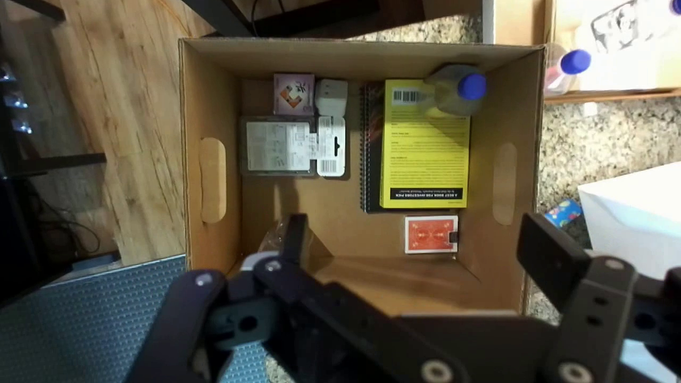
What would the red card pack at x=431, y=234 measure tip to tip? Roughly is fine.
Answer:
Estimated 9 cm.
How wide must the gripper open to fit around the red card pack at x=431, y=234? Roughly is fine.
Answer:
Somewhere near 7 cm.
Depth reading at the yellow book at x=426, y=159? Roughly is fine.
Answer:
The yellow book at x=426, y=159 sits about 63 cm away.
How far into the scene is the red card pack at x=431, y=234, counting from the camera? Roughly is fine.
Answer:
Close to 68 cm.
